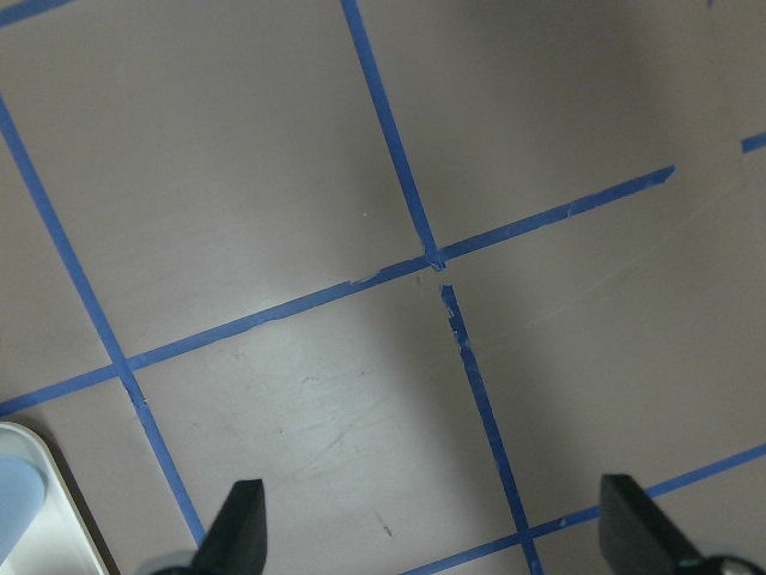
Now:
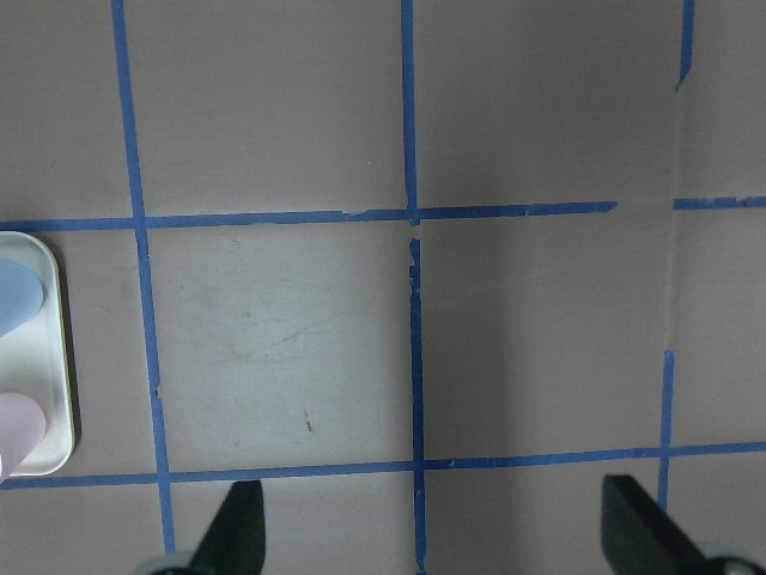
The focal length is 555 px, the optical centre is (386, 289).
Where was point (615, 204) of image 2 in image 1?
[672, 169]
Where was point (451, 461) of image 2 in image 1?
[561, 520]
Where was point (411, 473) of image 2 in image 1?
[518, 547]
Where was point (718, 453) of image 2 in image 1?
out of view
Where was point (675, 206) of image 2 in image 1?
[745, 148]
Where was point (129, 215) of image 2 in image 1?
[107, 362]
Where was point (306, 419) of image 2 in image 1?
[383, 525]
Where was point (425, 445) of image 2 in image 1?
[526, 511]
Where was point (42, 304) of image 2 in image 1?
[45, 490]
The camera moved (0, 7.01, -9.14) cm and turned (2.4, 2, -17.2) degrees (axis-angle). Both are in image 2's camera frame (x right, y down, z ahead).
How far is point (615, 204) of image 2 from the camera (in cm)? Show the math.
Same point in image 1: (672, 169)
Lens distortion: small
Without the rotation = (672, 169) rotated by (-2.4, -2, 17.2) degrees = (665, 279)
Disparity in y = 279 − 204 = 75 px
Pixels from centre = 279 − 289 = -10 px
Depth = (focal length × move down − pixels from centre × move ahead) ÷ disparity = (555 × 7.01 − (-10) × (-9.14)) ÷ 75 = (3890.55 − 91.4) ÷ 75 = 3799.15 ÷ 75 = 50.7 cm
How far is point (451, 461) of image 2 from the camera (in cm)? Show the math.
Same point in image 1: (561, 520)
Lens distortion: small
Without the rotation = (561, 520) rotated by (-2.4, -2, 17.2) degrees = (463, 585)
Disparity in y = 585 − 461 = 124 px
Pixels from centre = 585 − 289 = 296 px
Depth = (focal length × move down − pixels from centre × move ahead) ÷ disparity = (555 × 7.01 − 296 × (-9.14)) ÷ 124 = (3890.55 − (-2705.44)) ÷ 124 = 6595.99 ÷ 124 = 53.2 cm
